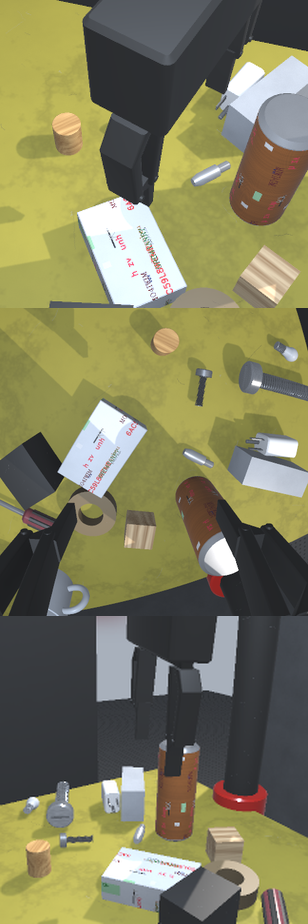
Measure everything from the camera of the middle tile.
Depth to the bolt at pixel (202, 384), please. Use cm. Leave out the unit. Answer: 28.5
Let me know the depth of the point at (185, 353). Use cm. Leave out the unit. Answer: 28.4
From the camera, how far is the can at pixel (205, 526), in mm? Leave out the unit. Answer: 228
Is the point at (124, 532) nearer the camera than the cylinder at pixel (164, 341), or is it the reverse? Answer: cylinder at pixel (164, 341)
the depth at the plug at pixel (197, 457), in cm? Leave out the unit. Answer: 31.1
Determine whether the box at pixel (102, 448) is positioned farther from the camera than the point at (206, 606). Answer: No
